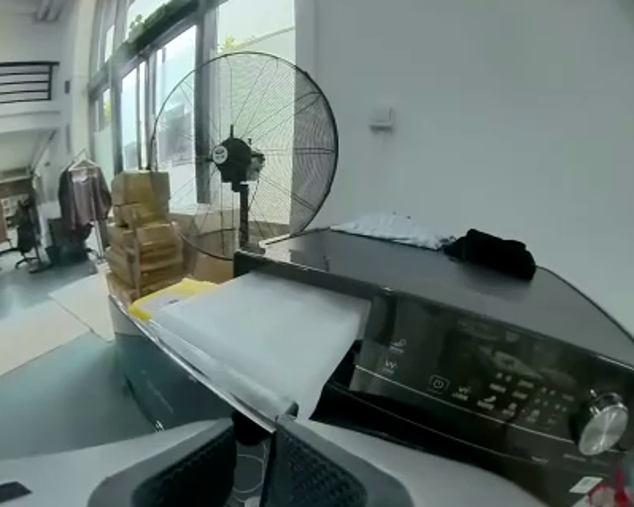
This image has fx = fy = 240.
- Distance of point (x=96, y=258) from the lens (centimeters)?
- The camera is 273.7 cm from point (x=96, y=258).
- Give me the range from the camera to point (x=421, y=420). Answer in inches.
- Close to 9.1 in.
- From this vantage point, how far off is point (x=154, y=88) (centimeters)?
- Around 188.8 cm.
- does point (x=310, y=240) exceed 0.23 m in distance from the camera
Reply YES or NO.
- YES
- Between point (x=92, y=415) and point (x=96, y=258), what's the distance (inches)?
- About 128.0 in apart.
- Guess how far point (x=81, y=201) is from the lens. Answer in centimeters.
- 209.9 cm from the camera.
